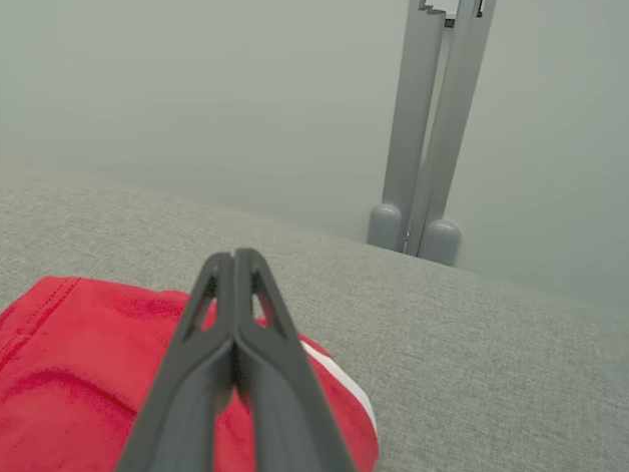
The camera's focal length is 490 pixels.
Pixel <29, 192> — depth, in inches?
about 15.4 in

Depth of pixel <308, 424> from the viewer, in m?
about 0.069 m

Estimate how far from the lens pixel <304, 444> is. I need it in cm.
about 6.7 cm

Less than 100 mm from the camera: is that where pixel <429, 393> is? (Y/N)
N

